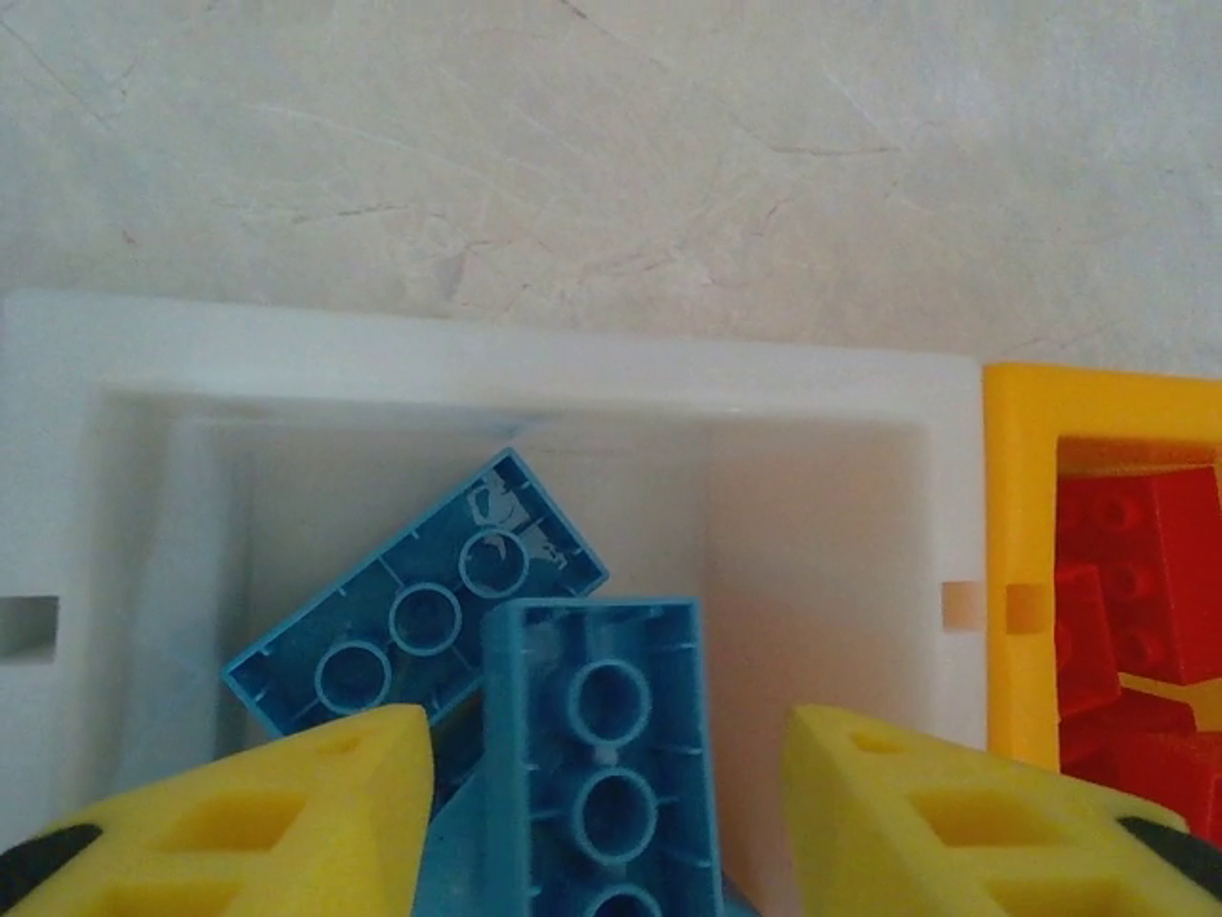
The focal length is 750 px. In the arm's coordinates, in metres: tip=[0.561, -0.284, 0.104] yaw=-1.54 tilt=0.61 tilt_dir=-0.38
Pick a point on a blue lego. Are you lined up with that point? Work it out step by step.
Blue lego: pixel (594, 765)
Where the gripper would land, going straight down: (585, 725)
Error right in the image ≈ 0.001 m
Error up in the image ≈ -0.005 m
Image right, in the arm's axes = (cos(yaw), sin(yaw)) = (cos(-1.54), sin(-1.54)) = (0.031, -1.000)
Image up, in the arm's axes = (-sin(yaw), cos(yaw)) = (1.000, 0.031)
Move = error right × image right + error up × image up = 0.001 × (0.031, -1.000) + (-0.005) × (1.000, 0.031) = (-0.005, -0.001) m
New position = tip + move = (0.561, -0.284) + (-0.005, -0.001) = (0.556, -0.285) m
Length of the move = √((-0.005)² + (-0.001)²) = 0.005 m
Lined up (within 0.02 m)? 0.005 < 0.02, so yes
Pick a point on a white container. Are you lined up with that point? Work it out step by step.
White container: pixel (478, 344)
Where the gripper would land, going straight down: (585, 725)
Error right in the image ≈ -0.017 m
Error up in the image ≈ 0.049 m
Image right, in the arm's axes = (cos(yaw), sin(yaw)) = (cos(-1.54), sin(-1.54)) = (0.031, -1.000)
Image up, in the arm's axes = (-sin(yaw), cos(yaw)) = (1.000, 0.031)
Move = error right × image right + error up × image up = -0.017 × (0.031, -1.000) + 0.049 × (1.000, 0.031) = (0.048, 0.019) m
New position = tip + move = (0.561, -0.284) + (0.048, 0.019) = (0.609, -0.265) m
Length of the move = √(0.048² + 0.019²) = 0.052 m
Lined up (within 0.02 m)? 0.052 ≥ 0.02, so no
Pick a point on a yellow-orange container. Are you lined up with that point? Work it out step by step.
Yellow-orange container: pixel (1012, 497)
Where the gripper would land, going straight down: (585, 725)
Error right in the image ≈ 0.057 m
Error up in the image ≈ 0.030 m
Image right, in the arm's axes = (cos(yaw), sin(yaw)) = (cos(-1.54), sin(-1.54)) = (0.031, -1.000)
Image up, in the arm's axes = (-sin(yaw), cos(yaw)) = (1.000, 0.031)
Move = error right × image right + error up × image up = 0.057 × (0.031, -1.000) + 0.030 × (1.000, 0.031) = (0.032, -0.056) m
New position = tip + move = (0.561, -0.284) + (0.032, -0.056) = (0.593, -0.340) m
Length of the move = √(0.032² + (-0.056)²) = 0.064 m
Lined up (within 0.02 m)? 0.064 ≥ 0.02, so no
